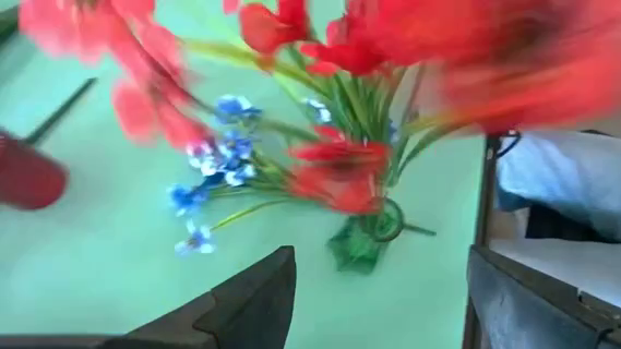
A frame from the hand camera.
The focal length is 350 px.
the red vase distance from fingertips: 0.375 m
